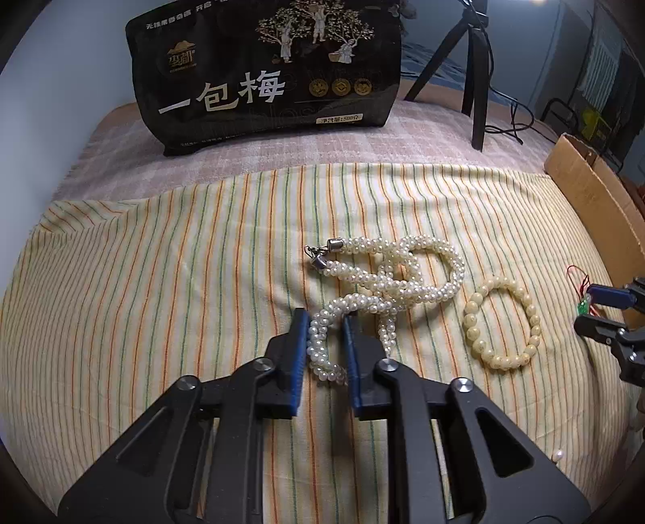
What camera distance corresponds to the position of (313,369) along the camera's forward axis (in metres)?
0.101

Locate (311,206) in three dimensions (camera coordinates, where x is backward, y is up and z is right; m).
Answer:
(-0.154, 0.030, -0.008)

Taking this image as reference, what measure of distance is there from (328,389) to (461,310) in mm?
83

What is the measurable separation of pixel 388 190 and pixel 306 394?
136 millimetres

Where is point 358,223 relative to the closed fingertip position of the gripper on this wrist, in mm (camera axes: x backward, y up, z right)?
(-17, 53, 21)

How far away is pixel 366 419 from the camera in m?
0.064

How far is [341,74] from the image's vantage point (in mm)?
175

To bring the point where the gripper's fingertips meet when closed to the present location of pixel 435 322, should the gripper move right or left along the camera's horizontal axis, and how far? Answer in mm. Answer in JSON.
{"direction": "right", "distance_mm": 58}

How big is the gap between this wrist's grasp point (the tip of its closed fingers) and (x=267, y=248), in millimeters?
49

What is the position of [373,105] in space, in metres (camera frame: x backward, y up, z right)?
(-0.203, 0.142, 0.048)

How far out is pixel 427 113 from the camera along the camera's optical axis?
26.3cm

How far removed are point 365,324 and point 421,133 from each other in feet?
0.697

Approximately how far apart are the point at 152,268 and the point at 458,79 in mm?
804

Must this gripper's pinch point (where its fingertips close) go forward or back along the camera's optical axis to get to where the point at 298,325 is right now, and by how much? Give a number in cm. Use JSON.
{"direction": "back", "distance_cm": 2.6}

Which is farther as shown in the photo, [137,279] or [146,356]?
[137,279]

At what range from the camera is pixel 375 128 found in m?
0.225

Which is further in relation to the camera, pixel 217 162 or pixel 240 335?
pixel 217 162

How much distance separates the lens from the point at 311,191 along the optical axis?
0.529 feet

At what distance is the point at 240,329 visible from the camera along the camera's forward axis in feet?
0.363

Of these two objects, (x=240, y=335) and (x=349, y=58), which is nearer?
(x=240, y=335)

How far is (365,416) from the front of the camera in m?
0.064

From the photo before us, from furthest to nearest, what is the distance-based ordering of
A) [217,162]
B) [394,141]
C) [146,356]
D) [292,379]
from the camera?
[394,141] > [217,162] > [146,356] > [292,379]

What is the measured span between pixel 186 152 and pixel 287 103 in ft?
0.340

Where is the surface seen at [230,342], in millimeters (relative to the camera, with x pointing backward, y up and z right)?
(-107, -42, -44)

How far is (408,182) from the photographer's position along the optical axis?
173 millimetres

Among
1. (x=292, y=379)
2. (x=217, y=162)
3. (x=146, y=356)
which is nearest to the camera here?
(x=292, y=379)

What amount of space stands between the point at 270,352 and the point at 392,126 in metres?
0.242
